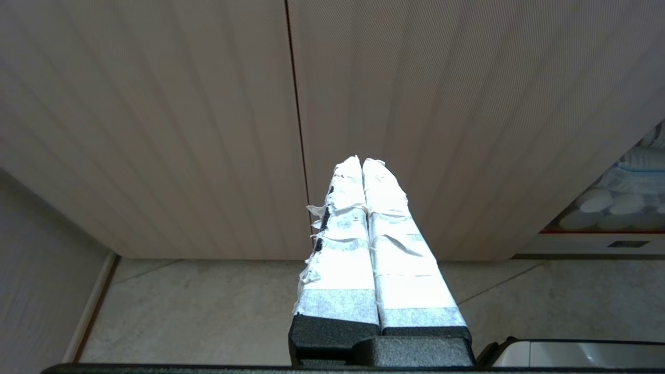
### Next: the ribbed closed door @ (441, 104) or the surface at (506, 316), which is closer to the camera?
ribbed closed door @ (441, 104)

### How far apart, point to point, are the surface at (506, 316) and the ribbed closed door @ (441, 104), in m? Digits only.
0.567

### Depth to the surface at (51, 125), please. Give it in m. Digits only.
0.397

### Compare the surface at (453, 218) with the surface at (49, 82): which one is closer to the camera?
surface at (49, 82)

### If I'm looking through this camera, how far away is the surface at (614, 282), in m? Digits only.
0.759

### camera to the surface at (579, 169) distance pls
Give it in m. Digits only.
0.459

### Please tell me the depth of the surface at (625, 124) as seen from the camera. Give it in m. Digits only.
0.386

### what is distance between the surface at (579, 169) and the surface at (453, 218)
Give it in m. Digits only.
0.191

